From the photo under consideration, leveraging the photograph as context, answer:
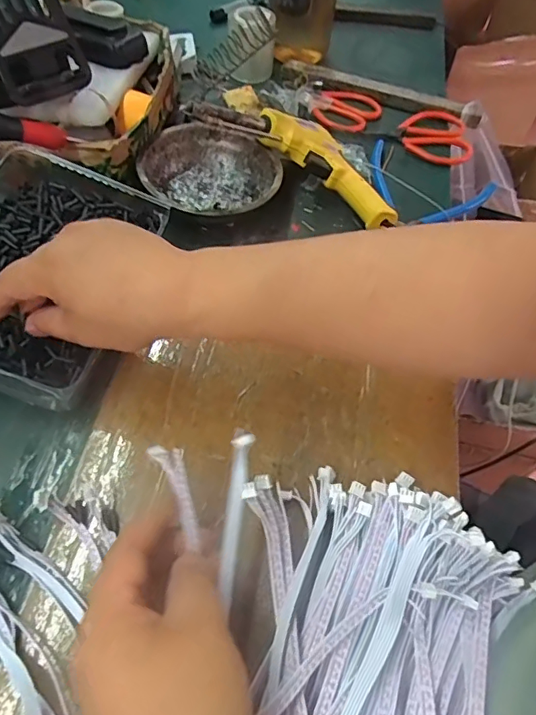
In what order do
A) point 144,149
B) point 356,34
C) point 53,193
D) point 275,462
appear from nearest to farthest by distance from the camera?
point 275,462 → point 53,193 → point 144,149 → point 356,34

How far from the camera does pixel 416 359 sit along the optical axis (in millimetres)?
308

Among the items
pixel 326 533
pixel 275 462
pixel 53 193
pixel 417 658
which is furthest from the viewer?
pixel 53 193

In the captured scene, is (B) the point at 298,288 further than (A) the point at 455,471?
No

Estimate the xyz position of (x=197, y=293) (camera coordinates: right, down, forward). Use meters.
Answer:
(-0.041, -0.037, 0.294)

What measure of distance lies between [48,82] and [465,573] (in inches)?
17.80

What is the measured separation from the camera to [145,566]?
0.809 feet

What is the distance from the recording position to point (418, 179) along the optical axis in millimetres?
545

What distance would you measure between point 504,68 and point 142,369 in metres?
1.49

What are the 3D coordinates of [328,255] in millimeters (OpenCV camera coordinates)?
(34, -57, 290)

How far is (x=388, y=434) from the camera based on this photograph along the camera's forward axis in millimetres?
378

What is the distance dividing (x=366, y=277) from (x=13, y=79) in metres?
0.31

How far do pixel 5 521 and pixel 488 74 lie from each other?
1602 mm

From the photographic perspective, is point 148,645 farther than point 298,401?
No

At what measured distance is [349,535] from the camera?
1.034 feet

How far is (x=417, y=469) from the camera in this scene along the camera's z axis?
36.4 cm

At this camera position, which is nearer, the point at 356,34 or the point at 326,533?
the point at 326,533

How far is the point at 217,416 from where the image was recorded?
1.233 ft

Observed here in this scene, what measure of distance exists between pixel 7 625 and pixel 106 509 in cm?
8.0

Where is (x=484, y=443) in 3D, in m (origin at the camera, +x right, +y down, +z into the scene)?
(0.364, 0.144, 0.863)

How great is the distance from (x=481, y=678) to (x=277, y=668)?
0.355 ft

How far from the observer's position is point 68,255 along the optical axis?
11.44 inches

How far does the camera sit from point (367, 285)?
291mm
